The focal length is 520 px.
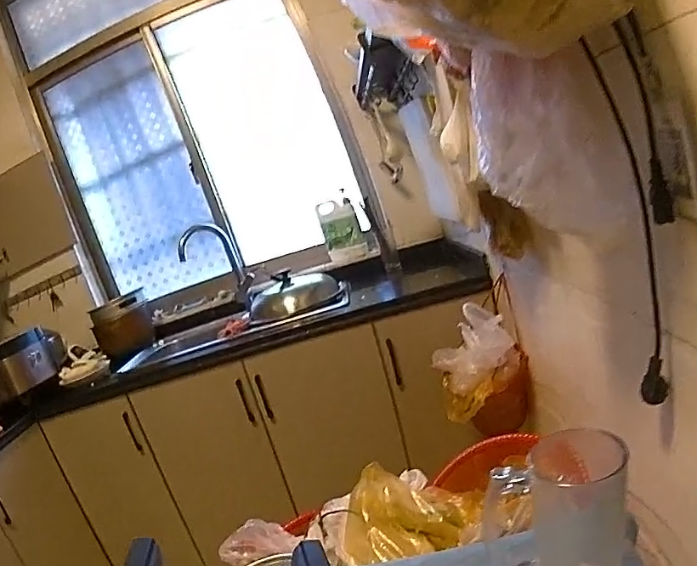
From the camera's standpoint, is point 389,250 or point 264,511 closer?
point 264,511

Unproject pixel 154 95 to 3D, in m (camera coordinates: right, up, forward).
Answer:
(-0.714, 0.788, 1.909)

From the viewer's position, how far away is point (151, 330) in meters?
1.79

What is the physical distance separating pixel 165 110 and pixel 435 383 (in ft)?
4.73

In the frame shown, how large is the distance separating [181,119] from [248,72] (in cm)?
31.4

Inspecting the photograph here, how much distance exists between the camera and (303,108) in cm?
190.0

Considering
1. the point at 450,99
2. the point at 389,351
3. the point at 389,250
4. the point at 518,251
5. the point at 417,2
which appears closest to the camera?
the point at 417,2

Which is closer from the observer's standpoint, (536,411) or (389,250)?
(536,411)

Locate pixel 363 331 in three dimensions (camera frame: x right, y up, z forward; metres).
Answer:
(0.038, -0.125, 1.355)

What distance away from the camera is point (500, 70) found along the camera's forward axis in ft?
1.70

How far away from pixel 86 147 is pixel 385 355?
1.49 metres

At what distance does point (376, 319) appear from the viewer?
134.8 cm

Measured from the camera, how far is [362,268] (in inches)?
73.43

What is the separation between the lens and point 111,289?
1973mm

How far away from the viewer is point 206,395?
4.530 ft

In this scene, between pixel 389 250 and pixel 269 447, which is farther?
pixel 389 250

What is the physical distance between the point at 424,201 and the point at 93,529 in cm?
160.5

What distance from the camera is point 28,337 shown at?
145.4 centimetres

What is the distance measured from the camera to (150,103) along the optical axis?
1915 millimetres

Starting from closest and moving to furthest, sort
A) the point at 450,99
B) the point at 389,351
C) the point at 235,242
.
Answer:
the point at 450,99 → the point at 389,351 → the point at 235,242

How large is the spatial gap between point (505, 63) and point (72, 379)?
1.50m

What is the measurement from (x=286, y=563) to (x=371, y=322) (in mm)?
699

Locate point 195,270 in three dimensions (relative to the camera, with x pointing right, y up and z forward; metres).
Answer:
(-0.590, 0.057, 1.997)
